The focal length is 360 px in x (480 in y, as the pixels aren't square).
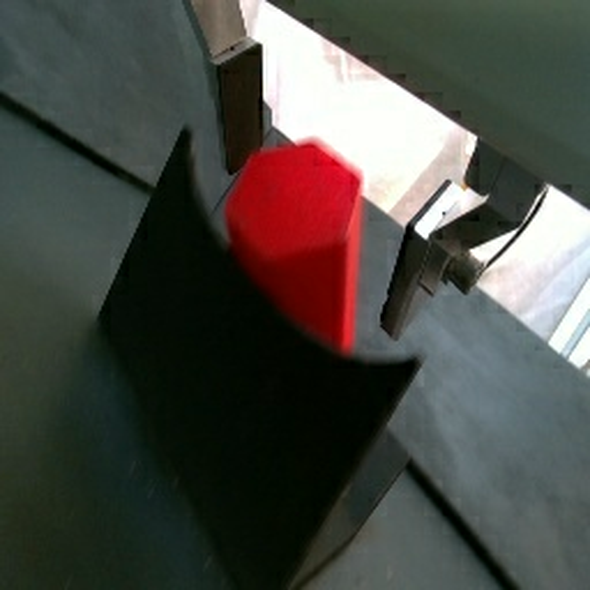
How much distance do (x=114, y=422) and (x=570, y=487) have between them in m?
0.344

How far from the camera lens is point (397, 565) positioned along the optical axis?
0.179 meters

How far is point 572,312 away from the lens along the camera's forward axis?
430mm

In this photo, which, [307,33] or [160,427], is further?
[307,33]

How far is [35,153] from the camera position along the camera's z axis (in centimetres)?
25.4

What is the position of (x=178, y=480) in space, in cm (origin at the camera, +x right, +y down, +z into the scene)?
(-3.8, 4.8, 12.4)

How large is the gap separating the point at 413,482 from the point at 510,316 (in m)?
0.199

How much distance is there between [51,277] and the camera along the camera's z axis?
16.0cm

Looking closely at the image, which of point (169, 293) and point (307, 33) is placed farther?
point (307, 33)

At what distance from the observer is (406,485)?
0.276 metres

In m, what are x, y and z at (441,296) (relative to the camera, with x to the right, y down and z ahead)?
(0.171, -0.001, 0.401)

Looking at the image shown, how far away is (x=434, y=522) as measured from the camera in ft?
0.849

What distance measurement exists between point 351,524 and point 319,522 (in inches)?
2.93

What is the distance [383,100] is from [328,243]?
23.96 inches

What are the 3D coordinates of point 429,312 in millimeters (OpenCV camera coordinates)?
(152, 12, 387)

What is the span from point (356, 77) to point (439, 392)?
1.715 feet

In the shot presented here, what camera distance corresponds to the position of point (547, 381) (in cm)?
34.7

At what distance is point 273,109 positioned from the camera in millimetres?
753

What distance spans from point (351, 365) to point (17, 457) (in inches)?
3.55

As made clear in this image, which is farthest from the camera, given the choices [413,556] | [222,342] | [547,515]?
[547,515]

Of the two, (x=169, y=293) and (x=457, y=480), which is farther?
(x=457, y=480)

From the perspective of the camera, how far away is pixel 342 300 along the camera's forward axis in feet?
0.427

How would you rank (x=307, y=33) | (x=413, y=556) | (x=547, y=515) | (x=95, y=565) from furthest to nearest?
(x=307, y=33) → (x=547, y=515) → (x=413, y=556) → (x=95, y=565)
